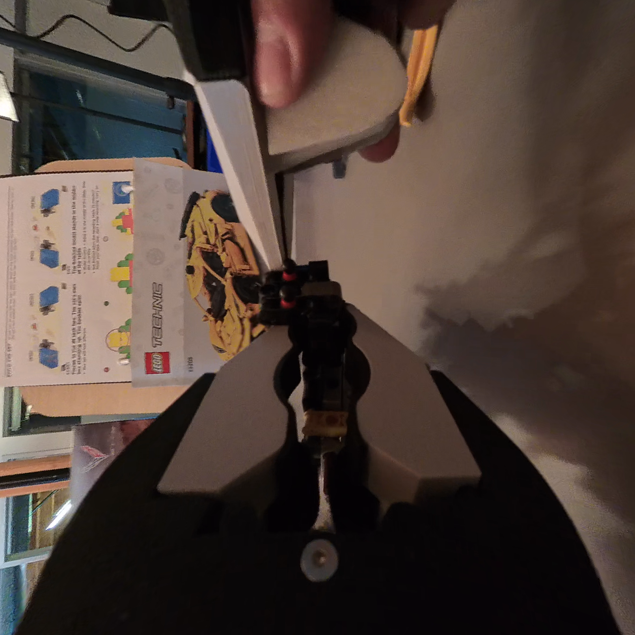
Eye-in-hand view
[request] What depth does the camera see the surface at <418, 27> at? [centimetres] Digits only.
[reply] 10.9
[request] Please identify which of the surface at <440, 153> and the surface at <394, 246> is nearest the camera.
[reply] surface at <440, 153>
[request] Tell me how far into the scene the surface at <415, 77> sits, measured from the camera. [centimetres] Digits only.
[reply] 19.0
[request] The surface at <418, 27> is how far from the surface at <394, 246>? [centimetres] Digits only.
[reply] 11.6
